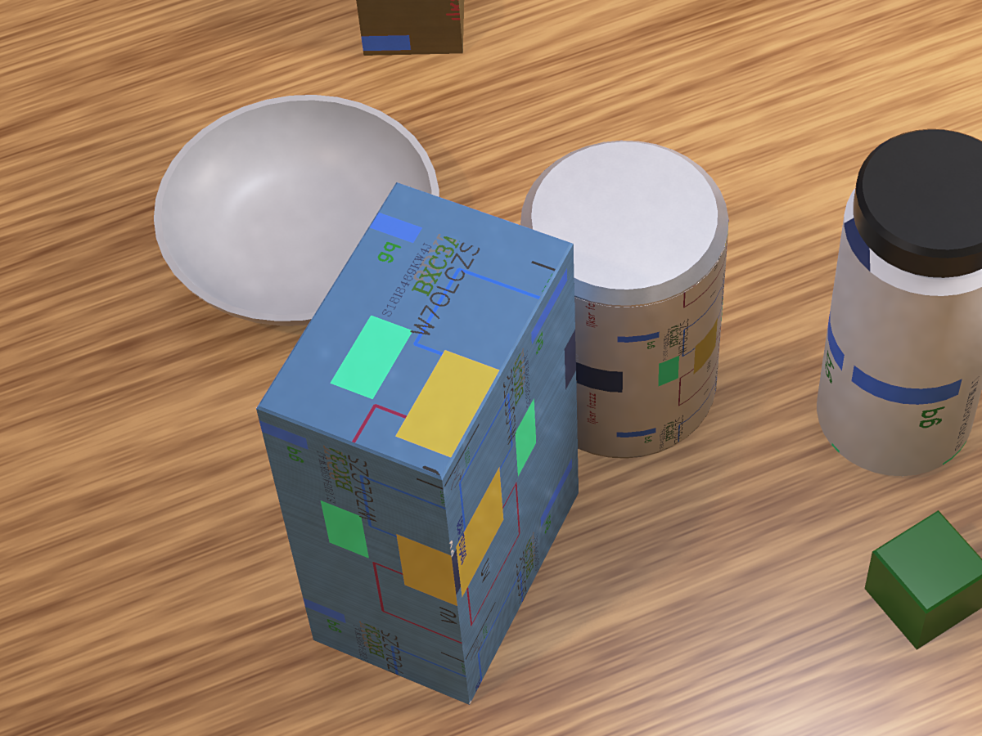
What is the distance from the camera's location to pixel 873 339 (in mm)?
767

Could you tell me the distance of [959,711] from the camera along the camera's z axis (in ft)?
2.571

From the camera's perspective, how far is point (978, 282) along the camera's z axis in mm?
735

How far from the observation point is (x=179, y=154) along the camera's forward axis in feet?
2.976

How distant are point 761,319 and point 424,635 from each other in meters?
0.212

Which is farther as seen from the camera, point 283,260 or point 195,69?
point 195,69

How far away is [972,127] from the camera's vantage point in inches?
36.70

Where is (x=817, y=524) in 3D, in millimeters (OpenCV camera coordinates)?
(124, 59, 829)

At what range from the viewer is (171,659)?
2.654 ft

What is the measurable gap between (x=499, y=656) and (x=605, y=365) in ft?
0.375

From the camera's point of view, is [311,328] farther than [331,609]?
No

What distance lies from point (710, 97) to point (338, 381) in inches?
12.83

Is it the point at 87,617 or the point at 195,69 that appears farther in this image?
the point at 195,69

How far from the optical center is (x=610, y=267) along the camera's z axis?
76.4cm

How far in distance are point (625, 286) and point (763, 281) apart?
0.149 meters

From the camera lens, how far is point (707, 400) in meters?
0.843

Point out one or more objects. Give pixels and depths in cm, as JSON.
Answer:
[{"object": "box", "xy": [429, 437], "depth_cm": 66.8}, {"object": "can", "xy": [638, 289], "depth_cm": 75.8}]

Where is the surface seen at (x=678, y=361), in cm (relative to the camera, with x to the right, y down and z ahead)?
(6.8, -0.2, 79.7)
